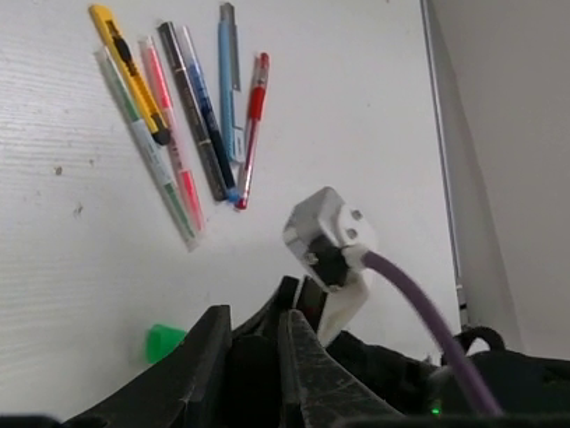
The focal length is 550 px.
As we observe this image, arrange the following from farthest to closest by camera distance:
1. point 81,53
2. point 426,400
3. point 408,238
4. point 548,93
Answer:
point 548,93, point 408,238, point 81,53, point 426,400

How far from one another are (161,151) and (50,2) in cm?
11.8

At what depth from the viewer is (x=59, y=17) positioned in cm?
36.1

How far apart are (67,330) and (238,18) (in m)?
0.307

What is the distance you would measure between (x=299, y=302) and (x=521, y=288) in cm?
60.4

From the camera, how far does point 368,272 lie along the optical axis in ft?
0.877

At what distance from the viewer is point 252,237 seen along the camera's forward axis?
46.6 cm

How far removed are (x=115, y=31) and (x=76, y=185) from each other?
0.114 meters

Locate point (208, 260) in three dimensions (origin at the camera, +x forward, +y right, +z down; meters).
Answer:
(0.424, -0.059, 0.037)

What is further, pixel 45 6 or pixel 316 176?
pixel 316 176

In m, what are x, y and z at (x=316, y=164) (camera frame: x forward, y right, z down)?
(0.551, 0.031, -0.048)

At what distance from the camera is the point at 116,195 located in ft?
1.217

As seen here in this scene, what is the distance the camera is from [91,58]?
374 mm

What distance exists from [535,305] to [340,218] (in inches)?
24.85

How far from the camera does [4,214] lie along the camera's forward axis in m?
0.313

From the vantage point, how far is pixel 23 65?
33.7 centimetres

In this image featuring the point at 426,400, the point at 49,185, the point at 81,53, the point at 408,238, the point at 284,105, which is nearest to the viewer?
the point at 426,400

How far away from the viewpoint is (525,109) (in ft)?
2.613

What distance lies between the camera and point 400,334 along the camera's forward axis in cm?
63.0

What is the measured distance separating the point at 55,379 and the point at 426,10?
28.94 inches

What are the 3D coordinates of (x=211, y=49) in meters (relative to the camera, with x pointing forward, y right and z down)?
(0.464, -0.061, -0.135)

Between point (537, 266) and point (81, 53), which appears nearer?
point (81, 53)
